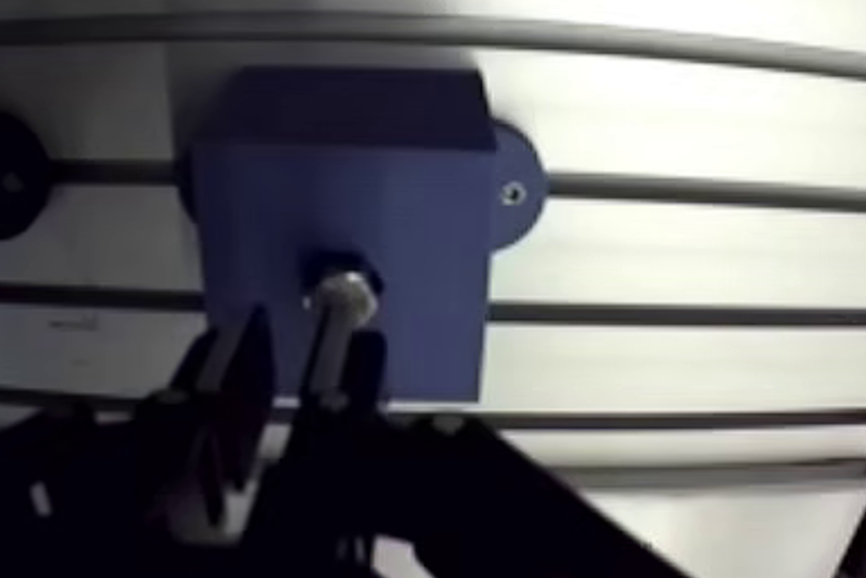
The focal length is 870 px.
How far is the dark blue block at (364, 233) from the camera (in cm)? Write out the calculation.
Real size ≈ 7.3 cm
Edge pixels: (200, 231), (491, 235)
Size in pixels = √((491 - 200)² + (235 - 231)²) = 291 px
Distance from the camera = focal length · real size / size in pixels = 870 · 7.3 / 291 = 21.8 cm
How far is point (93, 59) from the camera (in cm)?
26.0
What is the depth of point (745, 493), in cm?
34.3
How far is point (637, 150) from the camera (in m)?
0.280
